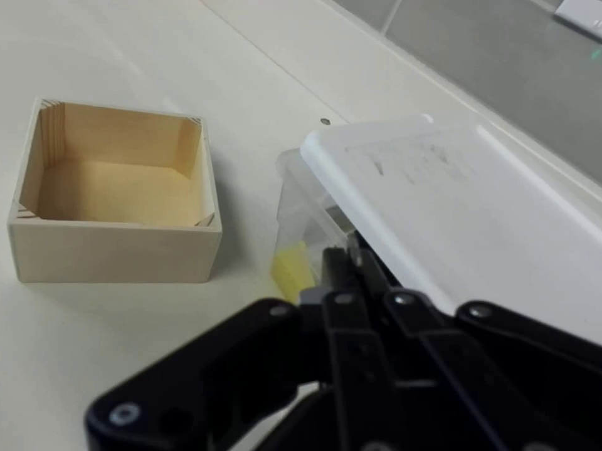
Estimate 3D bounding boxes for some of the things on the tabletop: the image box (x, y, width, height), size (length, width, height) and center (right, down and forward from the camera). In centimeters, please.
1. wooden box: [8, 100, 213, 183]; [13.5, 13.2, 6.1]; [-13.7, -2.6, 34.1] cm

